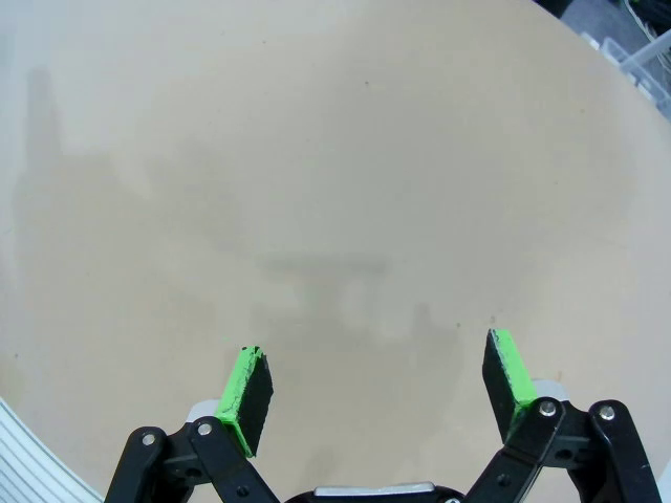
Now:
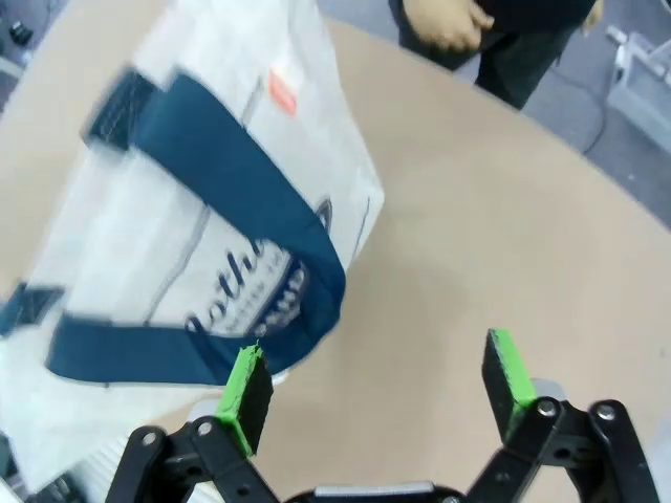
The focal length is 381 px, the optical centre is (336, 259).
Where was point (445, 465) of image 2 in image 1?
[446, 445]
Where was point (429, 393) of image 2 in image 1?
[423, 315]
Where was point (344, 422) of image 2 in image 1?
[280, 362]
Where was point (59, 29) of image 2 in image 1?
out of view
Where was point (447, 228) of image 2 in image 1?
[443, 78]
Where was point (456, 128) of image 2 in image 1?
out of view
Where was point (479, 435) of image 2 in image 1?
hidden
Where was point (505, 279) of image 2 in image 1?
[525, 154]
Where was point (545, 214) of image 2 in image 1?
[563, 90]
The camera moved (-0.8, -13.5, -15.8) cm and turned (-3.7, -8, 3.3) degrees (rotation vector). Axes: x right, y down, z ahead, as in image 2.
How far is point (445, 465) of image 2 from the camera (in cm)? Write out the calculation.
Same point in image 1: (446, 445)
Lens distortion: too large to triangulate
Estimated depth ≈ 40.5 cm
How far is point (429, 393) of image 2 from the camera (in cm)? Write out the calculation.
Same point in image 1: (423, 315)
Lens distortion: too large to triangulate
Estimated depth ≈ 40.8 cm
